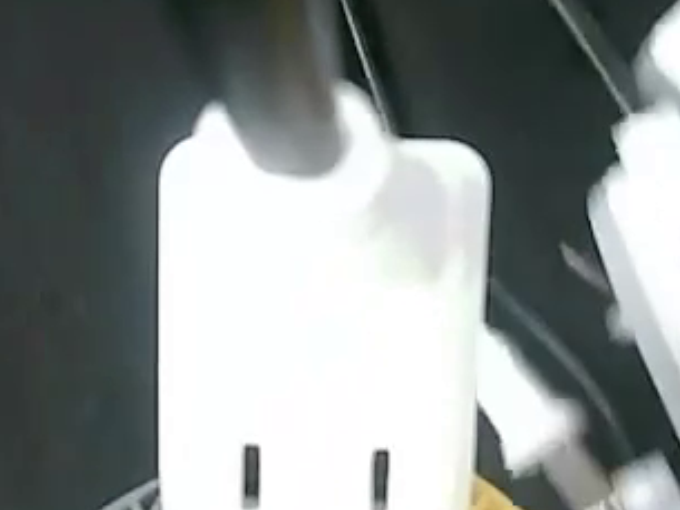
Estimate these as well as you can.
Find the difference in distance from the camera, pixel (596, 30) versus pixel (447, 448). approximately 10.2 cm
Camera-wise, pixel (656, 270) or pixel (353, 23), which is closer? pixel (656, 270)
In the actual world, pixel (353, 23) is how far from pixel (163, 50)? approximately 3.9 cm
